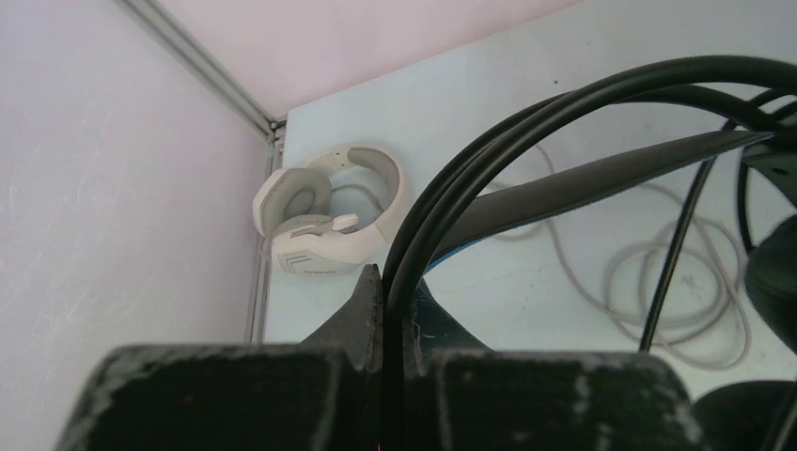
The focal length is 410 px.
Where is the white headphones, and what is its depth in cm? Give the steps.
Location: (320, 244)
Edge pixels: (267, 238), (407, 186)
Apparent size = √((407 − 267)² + (238 − 186)²) = 149 px
Real size ≈ 18.6 cm
Depth = focal length × real size ÷ apparent size = 410 × 18.6 ÷ 149 = 51.2 cm
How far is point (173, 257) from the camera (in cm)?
53.1
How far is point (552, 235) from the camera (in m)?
0.455
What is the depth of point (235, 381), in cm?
3.3
